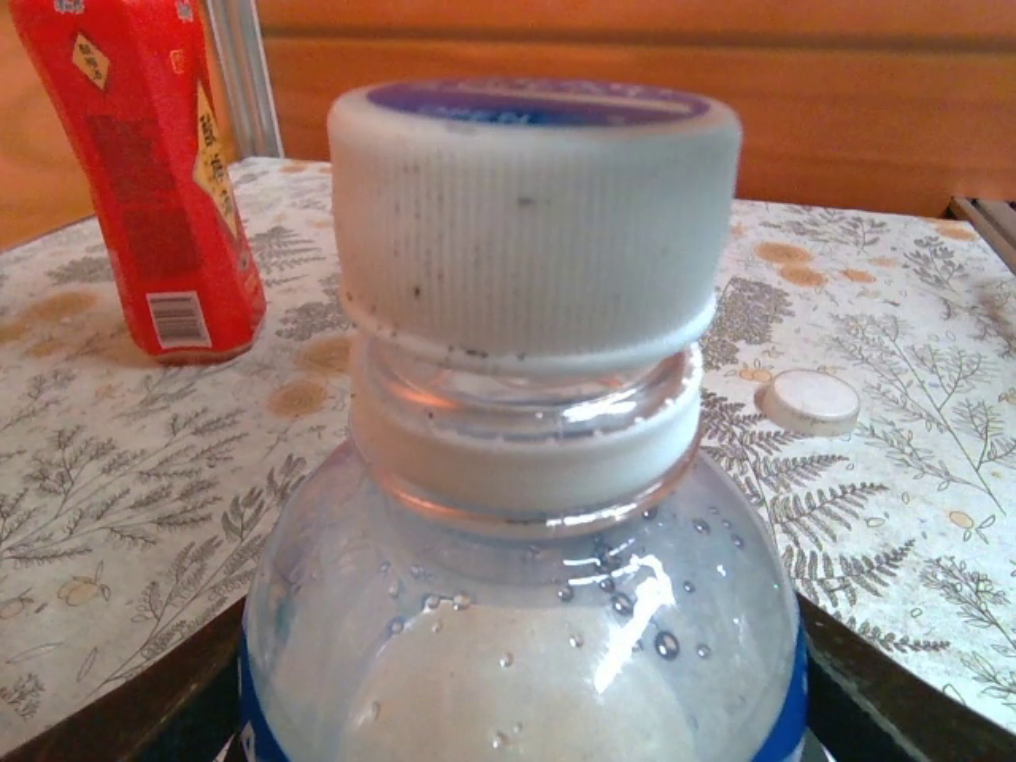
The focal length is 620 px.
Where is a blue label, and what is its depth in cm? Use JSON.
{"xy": [781, 727], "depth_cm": 6.8}
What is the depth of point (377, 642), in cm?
6.7
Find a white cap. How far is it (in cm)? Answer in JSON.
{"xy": [807, 402], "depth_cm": 28.1}
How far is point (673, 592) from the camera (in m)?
0.07
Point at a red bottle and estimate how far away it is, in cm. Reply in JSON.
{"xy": [143, 175], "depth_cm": 27.2}
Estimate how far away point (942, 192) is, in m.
0.55
